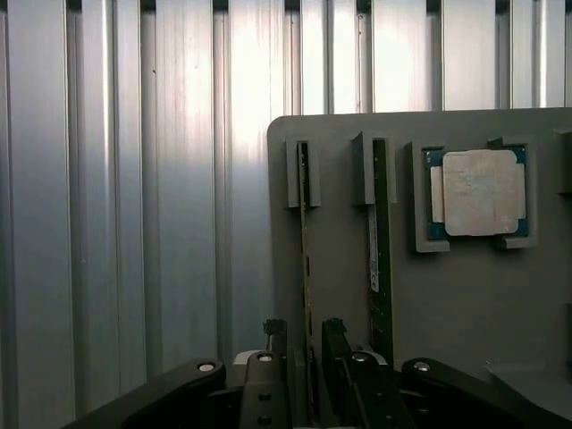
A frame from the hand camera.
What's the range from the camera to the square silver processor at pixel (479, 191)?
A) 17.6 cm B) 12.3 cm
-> A
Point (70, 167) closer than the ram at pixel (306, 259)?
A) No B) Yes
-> A
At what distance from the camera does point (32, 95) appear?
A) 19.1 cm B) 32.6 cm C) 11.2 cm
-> A
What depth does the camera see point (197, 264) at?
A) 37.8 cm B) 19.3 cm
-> B
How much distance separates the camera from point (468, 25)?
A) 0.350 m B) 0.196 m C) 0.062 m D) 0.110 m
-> B
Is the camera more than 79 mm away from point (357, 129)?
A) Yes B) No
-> A
